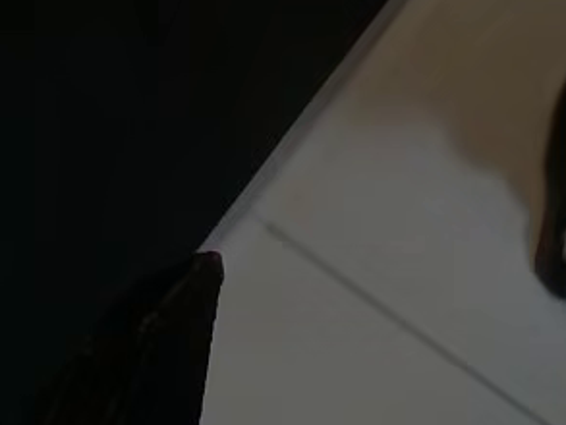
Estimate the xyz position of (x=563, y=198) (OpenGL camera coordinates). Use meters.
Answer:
(0.218, 0.011, -0.590)

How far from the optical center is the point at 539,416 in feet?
2.216

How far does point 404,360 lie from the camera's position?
690 millimetres

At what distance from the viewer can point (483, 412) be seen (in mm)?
692

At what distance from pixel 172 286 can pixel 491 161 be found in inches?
21.67

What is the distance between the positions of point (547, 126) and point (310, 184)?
0.644 ft

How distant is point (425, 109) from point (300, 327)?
0.224m

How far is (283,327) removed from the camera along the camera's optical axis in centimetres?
70.3

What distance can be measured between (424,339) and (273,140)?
21.6 cm

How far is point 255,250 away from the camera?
68.0 centimetres

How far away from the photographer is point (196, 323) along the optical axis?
10.2 cm

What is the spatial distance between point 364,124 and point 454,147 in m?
0.075

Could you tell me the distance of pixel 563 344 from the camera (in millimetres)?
649

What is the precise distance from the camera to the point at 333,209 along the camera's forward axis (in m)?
0.651

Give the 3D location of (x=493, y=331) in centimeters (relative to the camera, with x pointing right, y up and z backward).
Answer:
(18.0, -10.2, -65.7)

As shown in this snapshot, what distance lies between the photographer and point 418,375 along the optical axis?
693 mm

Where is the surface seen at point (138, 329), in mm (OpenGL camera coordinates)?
(-15, -13, -88)
